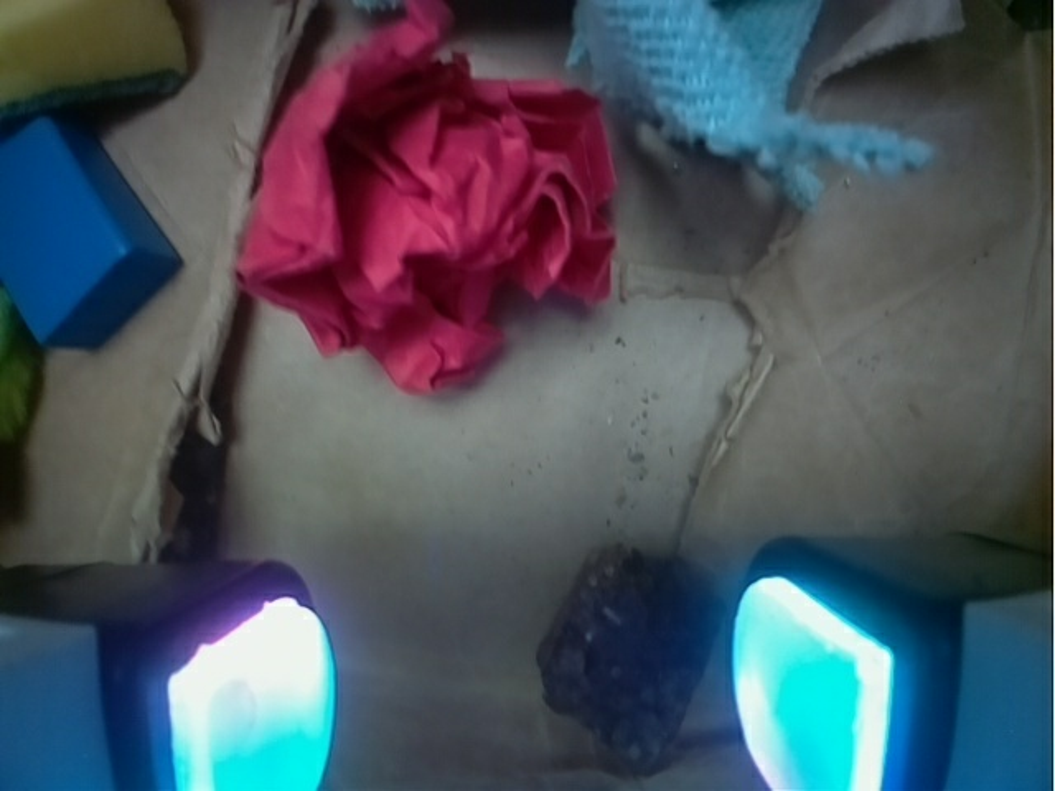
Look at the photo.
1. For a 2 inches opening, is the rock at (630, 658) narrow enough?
yes
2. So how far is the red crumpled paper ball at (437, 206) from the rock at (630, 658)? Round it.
3 inches
